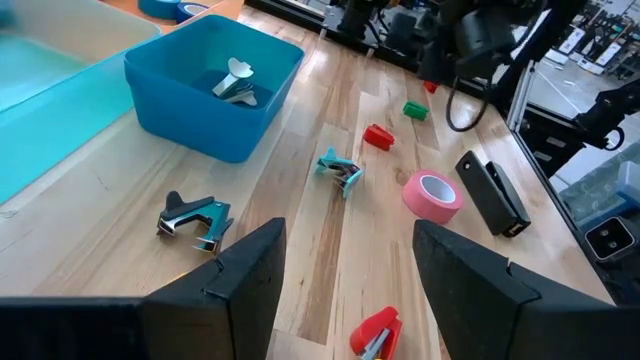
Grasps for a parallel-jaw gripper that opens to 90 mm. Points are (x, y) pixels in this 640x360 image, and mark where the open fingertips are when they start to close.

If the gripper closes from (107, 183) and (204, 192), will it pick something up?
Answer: No

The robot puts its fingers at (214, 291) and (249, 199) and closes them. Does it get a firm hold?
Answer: No

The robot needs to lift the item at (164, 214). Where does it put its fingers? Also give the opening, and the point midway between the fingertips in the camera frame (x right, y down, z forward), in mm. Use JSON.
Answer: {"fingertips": [[144, 220], [242, 226]], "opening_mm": 70, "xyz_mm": [-96, 31, 245]}

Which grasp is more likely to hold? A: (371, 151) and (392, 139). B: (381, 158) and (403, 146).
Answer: A

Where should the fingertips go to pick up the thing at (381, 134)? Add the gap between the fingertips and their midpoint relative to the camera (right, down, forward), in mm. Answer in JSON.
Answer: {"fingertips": [[350, 133], [401, 147]], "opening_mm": 74, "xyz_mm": [72, -56, 430]}

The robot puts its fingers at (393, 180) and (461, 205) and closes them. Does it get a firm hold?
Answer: Yes

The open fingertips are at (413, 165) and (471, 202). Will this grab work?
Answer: No

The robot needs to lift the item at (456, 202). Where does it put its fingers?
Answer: [[398, 178], [460, 223]]

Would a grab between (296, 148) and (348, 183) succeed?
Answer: No

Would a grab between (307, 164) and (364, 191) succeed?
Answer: Yes

